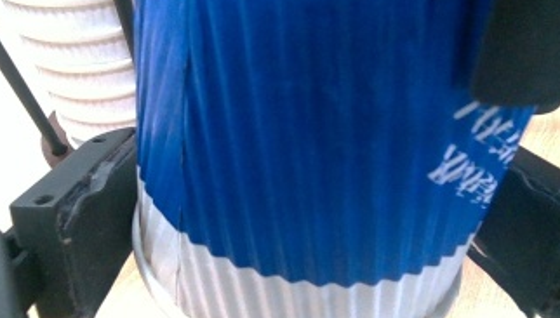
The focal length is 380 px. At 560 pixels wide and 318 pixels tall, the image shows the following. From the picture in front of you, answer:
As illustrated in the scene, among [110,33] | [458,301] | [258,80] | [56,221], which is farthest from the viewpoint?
[458,301]

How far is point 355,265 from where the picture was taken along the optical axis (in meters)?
0.055

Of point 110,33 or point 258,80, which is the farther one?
point 110,33

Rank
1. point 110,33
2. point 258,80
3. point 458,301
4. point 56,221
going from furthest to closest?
point 458,301 → point 110,33 → point 56,221 → point 258,80

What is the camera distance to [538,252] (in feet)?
0.226

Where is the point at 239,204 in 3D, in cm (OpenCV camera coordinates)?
(-0.6, 0.6, 5.1)

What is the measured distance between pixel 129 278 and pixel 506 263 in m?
0.153

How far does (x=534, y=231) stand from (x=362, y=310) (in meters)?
0.037

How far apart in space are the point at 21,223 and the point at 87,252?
1.2cm

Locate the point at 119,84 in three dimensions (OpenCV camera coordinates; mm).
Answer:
(-73, -34, 168)

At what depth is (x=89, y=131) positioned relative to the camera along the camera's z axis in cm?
18.6

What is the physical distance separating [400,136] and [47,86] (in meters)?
0.180

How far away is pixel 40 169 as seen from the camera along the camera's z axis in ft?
0.707

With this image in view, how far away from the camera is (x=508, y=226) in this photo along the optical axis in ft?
0.248

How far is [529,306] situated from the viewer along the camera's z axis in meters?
0.073

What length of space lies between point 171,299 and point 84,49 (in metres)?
0.128

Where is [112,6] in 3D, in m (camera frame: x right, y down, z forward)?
(-0.066, -0.060, 0.145)

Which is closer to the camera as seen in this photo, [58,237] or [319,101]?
[319,101]

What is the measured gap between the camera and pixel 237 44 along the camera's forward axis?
0.041 meters

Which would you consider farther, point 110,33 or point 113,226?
point 110,33

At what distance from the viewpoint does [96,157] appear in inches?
3.22

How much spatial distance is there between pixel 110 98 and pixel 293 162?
0.493 ft

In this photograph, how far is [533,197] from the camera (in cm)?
6.9
